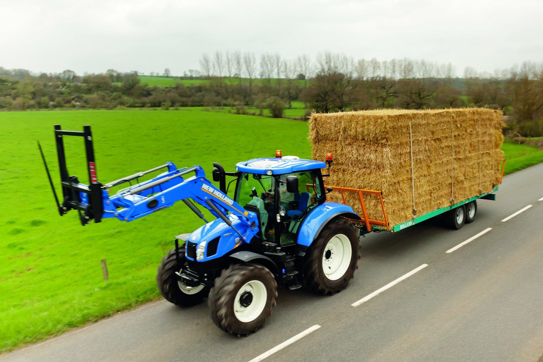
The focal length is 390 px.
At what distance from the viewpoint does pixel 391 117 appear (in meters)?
8.01

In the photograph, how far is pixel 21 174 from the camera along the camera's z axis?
20602 millimetres

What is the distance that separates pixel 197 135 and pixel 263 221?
2778 centimetres

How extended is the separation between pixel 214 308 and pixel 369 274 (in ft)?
12.2

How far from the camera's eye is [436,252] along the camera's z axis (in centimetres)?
895

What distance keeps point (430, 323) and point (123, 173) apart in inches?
765

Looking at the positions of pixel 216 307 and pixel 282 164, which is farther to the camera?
pixel 282 164

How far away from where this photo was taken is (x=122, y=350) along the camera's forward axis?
18.3 feet

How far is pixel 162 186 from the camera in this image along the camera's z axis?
18.6 feet

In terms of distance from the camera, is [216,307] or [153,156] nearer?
[216,307]

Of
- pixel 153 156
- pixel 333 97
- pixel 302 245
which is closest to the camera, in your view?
pixel 302 245

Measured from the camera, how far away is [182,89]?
186 ft

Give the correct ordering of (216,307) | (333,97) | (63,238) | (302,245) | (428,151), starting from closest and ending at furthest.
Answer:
1. (216,307)
2. (302,245)
3. (428,151)
4. (63,238)
5. (333,97)

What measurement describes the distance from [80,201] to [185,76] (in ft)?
224

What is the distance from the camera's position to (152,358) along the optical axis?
5.38m

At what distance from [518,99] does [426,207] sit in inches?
1685

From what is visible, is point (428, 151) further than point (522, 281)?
Yes

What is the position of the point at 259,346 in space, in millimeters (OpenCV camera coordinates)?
(-165, 2362, 5514)

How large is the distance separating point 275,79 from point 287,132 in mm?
28495

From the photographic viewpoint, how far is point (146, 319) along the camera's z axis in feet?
21.2

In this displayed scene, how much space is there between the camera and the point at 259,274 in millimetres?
5794

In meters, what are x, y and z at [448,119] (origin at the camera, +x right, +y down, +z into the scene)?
(4.32, -1.50, 9.51)

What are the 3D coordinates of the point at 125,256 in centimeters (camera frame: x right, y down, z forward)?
(-416, 215, 1100)
